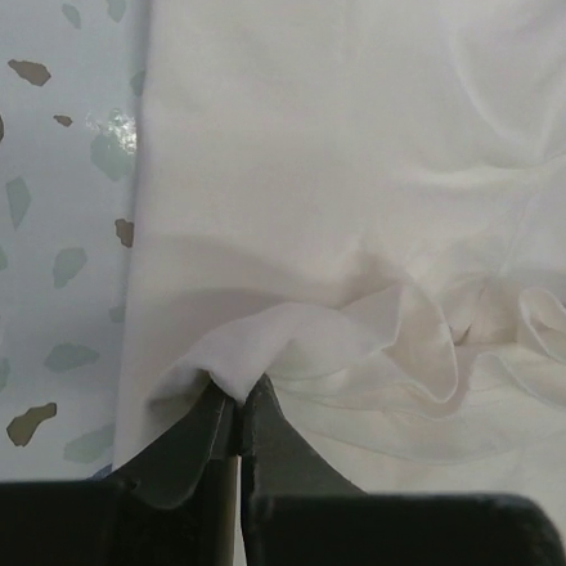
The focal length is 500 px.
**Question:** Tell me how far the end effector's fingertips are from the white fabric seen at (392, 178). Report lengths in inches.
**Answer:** 4.0 inches

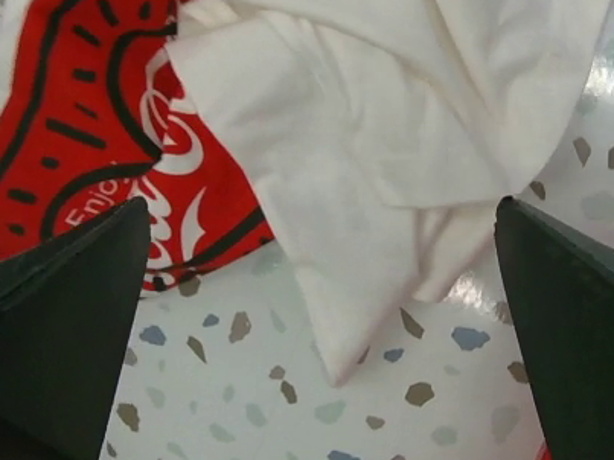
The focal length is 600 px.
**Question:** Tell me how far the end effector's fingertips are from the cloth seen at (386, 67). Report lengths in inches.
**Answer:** 5.3 inches

